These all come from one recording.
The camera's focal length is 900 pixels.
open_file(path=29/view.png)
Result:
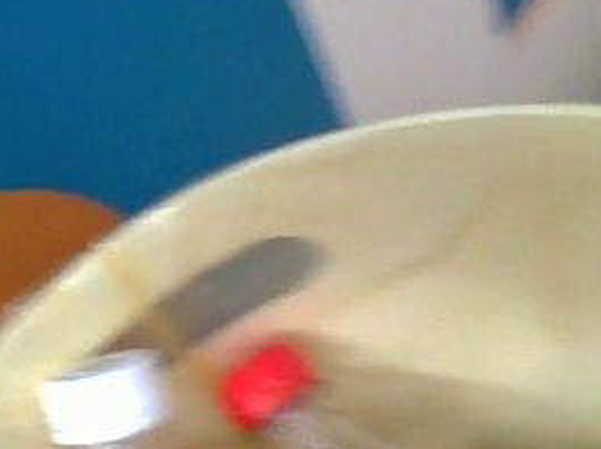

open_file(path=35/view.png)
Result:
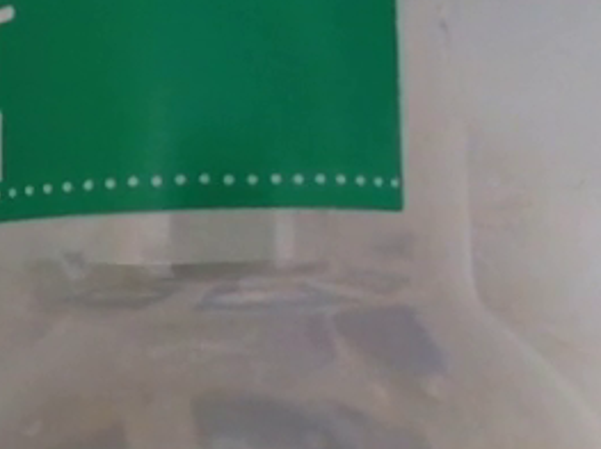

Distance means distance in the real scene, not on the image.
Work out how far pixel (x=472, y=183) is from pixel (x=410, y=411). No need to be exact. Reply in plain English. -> Best guess: 1 in.
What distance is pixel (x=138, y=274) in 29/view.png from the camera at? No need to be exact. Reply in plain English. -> It's about 10 in away.
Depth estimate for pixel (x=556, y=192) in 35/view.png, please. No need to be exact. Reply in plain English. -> It's about 4 in away.
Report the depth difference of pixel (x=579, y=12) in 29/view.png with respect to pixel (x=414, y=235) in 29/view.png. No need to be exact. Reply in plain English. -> It's 11 in farther away.
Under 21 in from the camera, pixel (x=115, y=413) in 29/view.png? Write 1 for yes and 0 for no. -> 1
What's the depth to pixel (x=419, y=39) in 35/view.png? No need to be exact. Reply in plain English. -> Close to 4 in.
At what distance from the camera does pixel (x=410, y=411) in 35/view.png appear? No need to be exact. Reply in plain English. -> Close to 4 in.
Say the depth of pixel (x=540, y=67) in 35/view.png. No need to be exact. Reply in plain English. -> About 4 in.
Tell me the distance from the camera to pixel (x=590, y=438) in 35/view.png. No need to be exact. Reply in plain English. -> Maybe 4 in.
